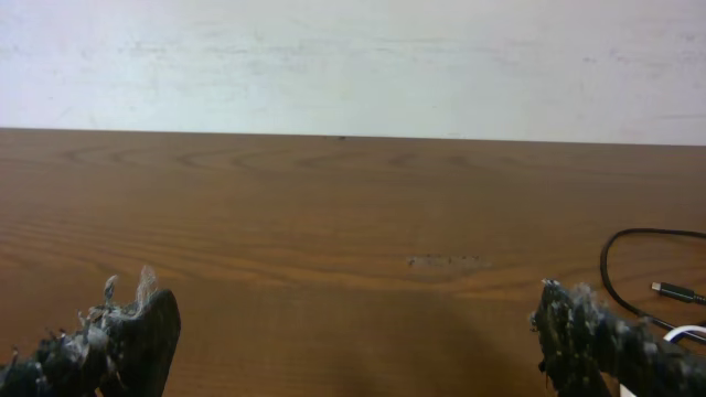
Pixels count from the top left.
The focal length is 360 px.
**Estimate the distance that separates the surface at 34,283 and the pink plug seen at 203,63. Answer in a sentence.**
I'd need a view that shows the pink plug, and this one doesn't.

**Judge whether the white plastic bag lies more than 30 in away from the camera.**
I'd need a view that shows the white plastic bag, and this one doesn't.

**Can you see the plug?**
Yes.

